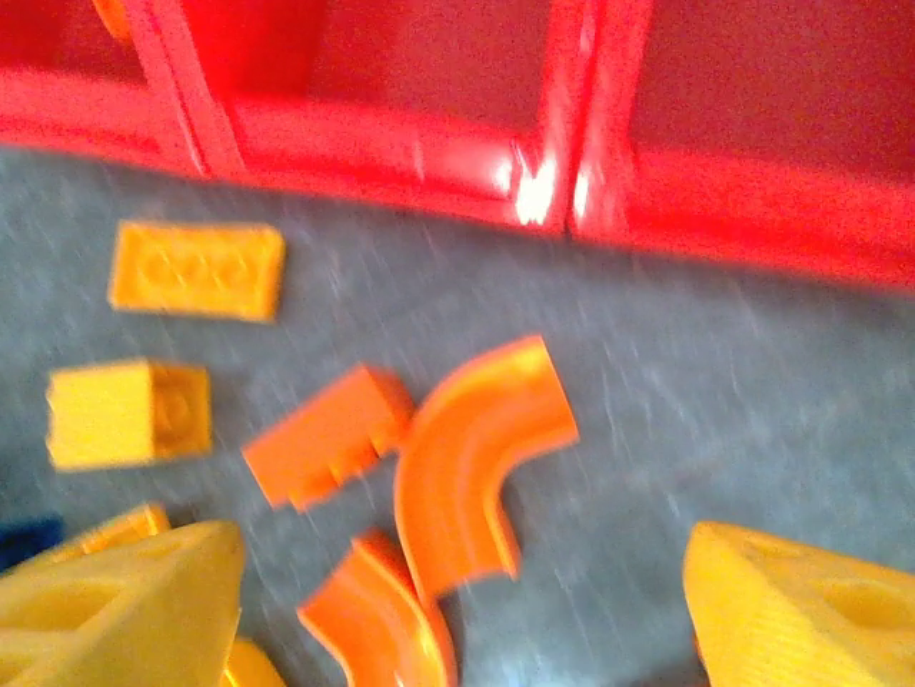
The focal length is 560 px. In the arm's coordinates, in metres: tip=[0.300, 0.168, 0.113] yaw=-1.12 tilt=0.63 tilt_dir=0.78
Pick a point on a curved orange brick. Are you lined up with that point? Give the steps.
Curved orange brick: at (465, 473)
Spot straight below the gripper: (530, 484)
Error right in the picture: about -0.019 m
Error up in the picture: about 0.005 m
Picture right, in the arm's axes = (cos(yaw), sin(yaw)) = (cos(-1.12), sin(-1.12)) = (0.436, -0.900)
Picture up, in the arm's axes = (-sin(yaw), cos(yaw)) = (0.900, 0.436)
Move = error right * picture right + error up * picture up = -0.019 * (0.436, -0.900) + 0.005 * (0.900, 0.436) = (-0.004, 0.019) m
Target = tip + move = (0.300, 0.168) + (-0.004, 0.019) = (0.296, 0.187) m
Distance to move = sqrt((-0.004)^2 + 0.019^2) = 0.019 m
Lined up (within 0.02 m)? 0.019 < 0.02, so yes
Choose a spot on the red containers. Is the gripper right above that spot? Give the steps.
Red containers: at (429, 150)
Spot straight below the gripper: (530, 484)
Error right in the picture: about -0.022 m
Error up in the picture: about 0.099 m
Picture right, in the arm's axes = (cos(yaw), sin(yaw)) = (cos(-1.12), sin(-1.12)) = (0.436, -0.900)
Picture up, in the arm's axes = (-sin(yaw), cos(yaw)) = (0.900, 0.436)
Move = error right * picture right + error up * picture up = -0.022 * (0.436, -0.900) + 0.099 * (0.900, 0.436) = (0.080, 0.063) m
Target = tip + move = (0.300, 0.168) + (0.080, 0.063) = (0.380, 0.231) m
Distance to move = sqrt(0.080^2 + 0.063^2) = 0.102 m
Lined up (within 0.02 m)? 0.102 >= 0.02, so no
